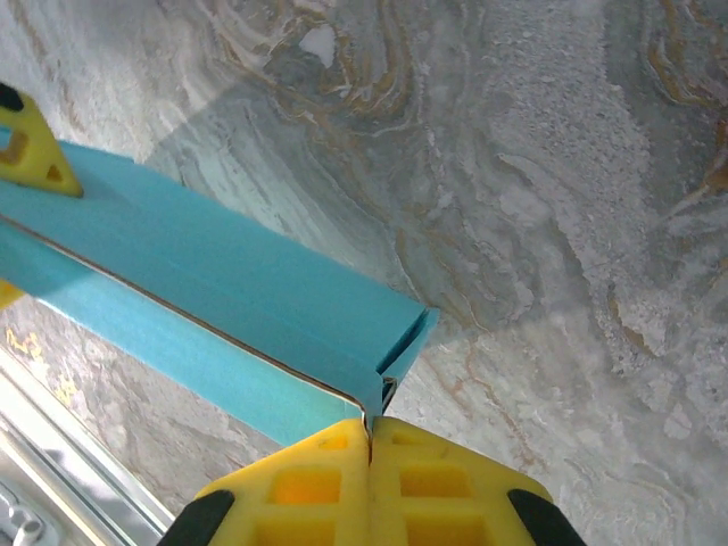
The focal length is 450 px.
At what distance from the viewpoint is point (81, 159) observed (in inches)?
7.31

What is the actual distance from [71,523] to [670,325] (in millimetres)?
398

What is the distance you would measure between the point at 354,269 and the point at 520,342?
0.093 m

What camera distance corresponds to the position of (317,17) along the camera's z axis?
230 millimetres

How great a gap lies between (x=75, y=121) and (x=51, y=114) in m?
0.019

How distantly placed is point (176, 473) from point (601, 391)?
0.258 meters

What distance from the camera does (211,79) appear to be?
250 mm

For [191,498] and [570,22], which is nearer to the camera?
[570,22]

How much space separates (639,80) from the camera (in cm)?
19.5

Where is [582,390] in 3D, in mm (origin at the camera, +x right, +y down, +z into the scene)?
(106, 57, 215)

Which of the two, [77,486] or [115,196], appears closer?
[115,196]

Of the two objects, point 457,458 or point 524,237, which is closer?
point 457,458

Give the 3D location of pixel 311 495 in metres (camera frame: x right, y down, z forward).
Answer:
(-0.009, 0.037, 0.073)

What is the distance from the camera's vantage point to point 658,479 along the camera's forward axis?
0.691 feet

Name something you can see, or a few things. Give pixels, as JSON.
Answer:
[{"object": "blue paper box", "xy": [228, 307]}]

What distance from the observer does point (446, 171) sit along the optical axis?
221 millimetres

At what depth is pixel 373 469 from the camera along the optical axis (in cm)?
7.0

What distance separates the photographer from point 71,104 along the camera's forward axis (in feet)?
0.907
